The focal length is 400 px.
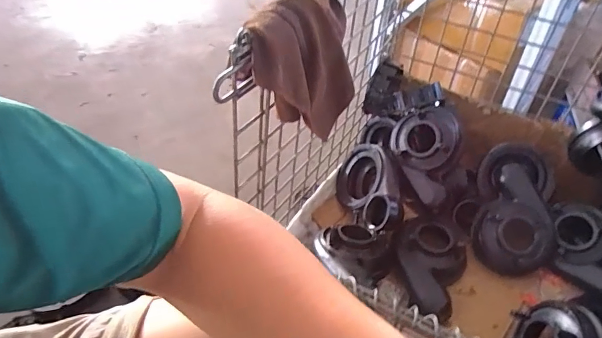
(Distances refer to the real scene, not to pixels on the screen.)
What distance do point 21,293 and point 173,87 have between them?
1.512 m

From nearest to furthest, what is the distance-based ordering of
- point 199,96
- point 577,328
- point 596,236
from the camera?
point 577,328, point 596,236, point 199,96

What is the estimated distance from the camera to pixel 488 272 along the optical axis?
2.467 feet

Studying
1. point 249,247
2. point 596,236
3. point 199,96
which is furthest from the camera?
point 199,96

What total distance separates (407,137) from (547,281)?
15.44 inches

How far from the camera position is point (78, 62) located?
1719 millimetres

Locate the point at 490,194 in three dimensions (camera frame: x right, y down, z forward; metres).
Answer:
(0.390, 0.052, 0.795)

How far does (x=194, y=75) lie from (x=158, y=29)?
1.517ft

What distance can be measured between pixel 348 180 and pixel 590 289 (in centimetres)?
52.0

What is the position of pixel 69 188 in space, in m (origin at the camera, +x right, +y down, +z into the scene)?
(-0.128, 0.011, 0.229)

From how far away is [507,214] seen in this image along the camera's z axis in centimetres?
73.5

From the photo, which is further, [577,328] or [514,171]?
[514,171]

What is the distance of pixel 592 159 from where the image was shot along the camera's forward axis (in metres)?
0.740

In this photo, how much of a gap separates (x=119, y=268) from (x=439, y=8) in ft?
3.854

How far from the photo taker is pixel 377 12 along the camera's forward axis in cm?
70.7

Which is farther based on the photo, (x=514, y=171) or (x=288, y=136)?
(x=514, y=171)

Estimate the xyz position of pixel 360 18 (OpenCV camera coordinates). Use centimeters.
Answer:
(9.6, -24.0, 63.3)

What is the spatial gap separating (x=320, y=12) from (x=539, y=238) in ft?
1.917

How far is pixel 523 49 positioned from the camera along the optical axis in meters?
0.841

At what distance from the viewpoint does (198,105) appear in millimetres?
1616

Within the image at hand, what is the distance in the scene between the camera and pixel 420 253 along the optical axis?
73.7 cm

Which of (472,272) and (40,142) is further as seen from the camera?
(472,272)

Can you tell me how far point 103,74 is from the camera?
1.705 meters
